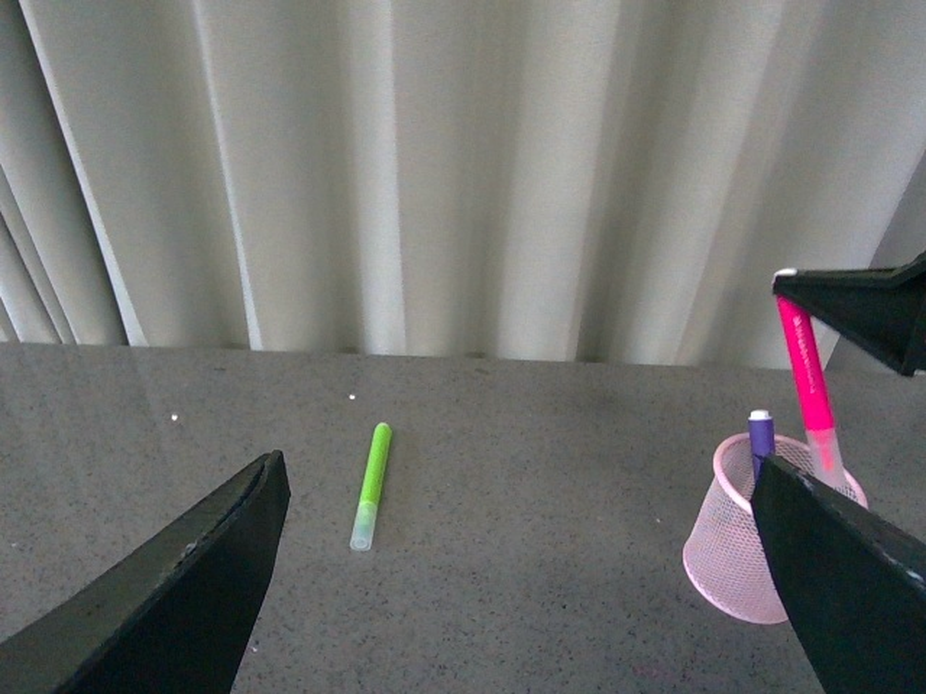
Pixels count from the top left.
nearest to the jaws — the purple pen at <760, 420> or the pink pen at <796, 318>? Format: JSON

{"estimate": "pink pen"}

